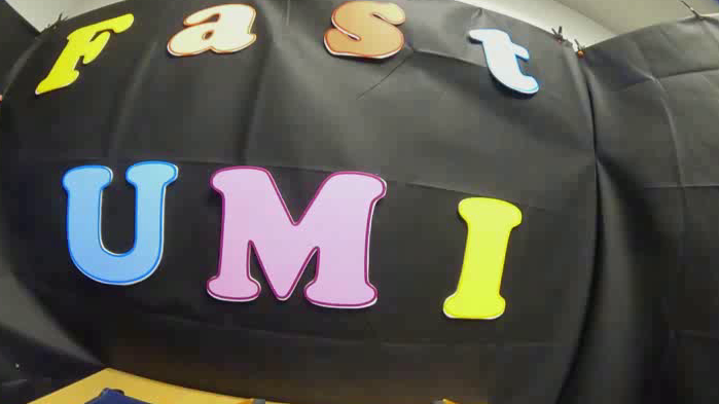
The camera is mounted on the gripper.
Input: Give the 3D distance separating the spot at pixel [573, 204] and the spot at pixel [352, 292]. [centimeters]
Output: 63.1
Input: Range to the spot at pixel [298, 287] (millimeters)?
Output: 619
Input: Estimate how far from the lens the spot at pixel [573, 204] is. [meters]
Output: 0.746
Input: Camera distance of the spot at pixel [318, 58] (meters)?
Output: 0.726
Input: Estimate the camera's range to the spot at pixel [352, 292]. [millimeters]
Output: 621
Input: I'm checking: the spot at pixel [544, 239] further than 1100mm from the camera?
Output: no
